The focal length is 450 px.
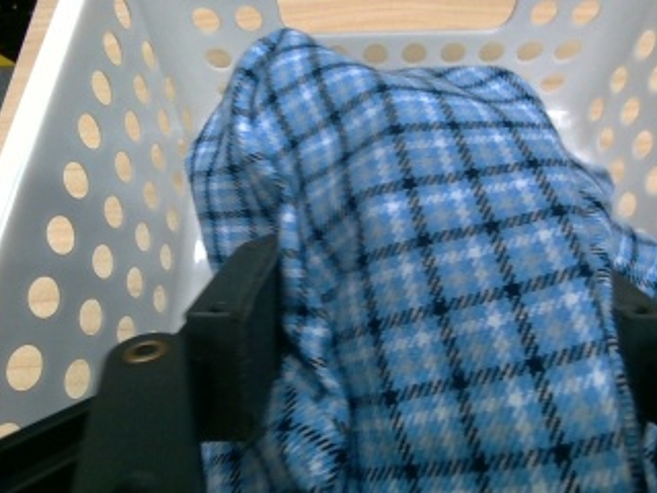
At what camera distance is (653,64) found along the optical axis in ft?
0.428

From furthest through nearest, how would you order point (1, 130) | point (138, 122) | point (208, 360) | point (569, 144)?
point (1, 130) → point (569, 144) → point (138, 122) → point (208, 360)

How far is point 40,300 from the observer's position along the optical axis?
9.6 centimetres

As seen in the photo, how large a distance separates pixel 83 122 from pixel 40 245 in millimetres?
34

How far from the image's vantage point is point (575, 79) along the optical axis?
0.535 feet

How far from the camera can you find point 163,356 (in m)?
0.065

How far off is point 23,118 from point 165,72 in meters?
0.068

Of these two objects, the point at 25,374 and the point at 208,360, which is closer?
the point at 208,360

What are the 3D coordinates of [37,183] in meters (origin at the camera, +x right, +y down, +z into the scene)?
(-0.059, -0.013, 0.097)

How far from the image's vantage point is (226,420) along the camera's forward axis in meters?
0.071

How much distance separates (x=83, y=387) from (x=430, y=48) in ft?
0.484

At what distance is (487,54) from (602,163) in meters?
0.059

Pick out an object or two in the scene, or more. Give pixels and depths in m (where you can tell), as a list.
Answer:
- blue plaid cloth [428,175]
- white perforated basket [58,153]: 0.104 m

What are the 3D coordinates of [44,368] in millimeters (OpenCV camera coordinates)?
(-58, 25, 96)

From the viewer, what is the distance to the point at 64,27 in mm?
110

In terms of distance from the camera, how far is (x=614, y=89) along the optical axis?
0.491 feet

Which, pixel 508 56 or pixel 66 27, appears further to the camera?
pixel 508 56

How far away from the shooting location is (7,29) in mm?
1147
